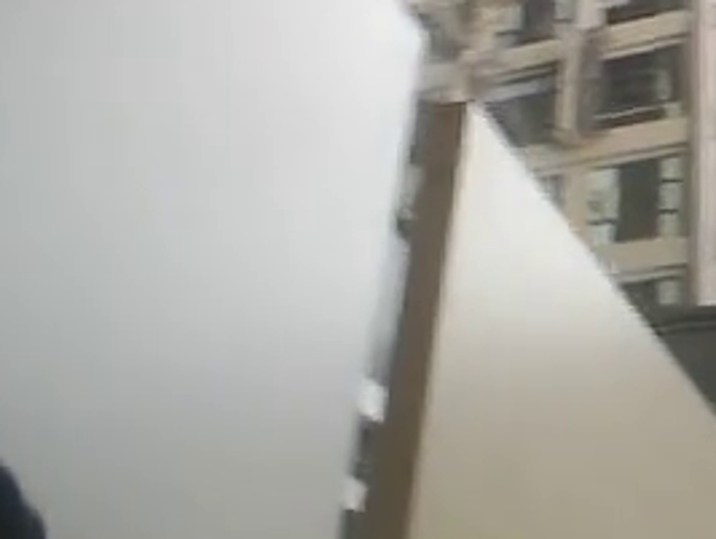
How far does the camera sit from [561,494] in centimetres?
70.3

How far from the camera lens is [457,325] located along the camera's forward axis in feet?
2.05

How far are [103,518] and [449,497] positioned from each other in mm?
234

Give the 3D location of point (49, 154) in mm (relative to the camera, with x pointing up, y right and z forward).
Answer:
(34, -90, 389)

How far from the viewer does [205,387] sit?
0.44 meters

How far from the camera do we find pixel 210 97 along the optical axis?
463mm

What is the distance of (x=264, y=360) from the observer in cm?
47.0

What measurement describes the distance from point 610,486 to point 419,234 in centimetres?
21.5

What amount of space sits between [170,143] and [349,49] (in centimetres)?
14.4

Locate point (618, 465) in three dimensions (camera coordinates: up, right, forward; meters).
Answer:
(-0.113, 0.151, 0.782)

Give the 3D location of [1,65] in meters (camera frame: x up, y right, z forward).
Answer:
(0.058, -0.102, 0.376)

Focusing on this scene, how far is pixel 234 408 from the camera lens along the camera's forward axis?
450 millimetres

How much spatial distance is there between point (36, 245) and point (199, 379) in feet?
0.27

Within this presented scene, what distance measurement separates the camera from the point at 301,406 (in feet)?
1.59

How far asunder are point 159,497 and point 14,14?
15.1cm

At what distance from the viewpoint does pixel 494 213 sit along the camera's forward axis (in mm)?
686

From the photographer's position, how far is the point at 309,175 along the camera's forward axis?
1.693ft

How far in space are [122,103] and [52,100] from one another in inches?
1.28
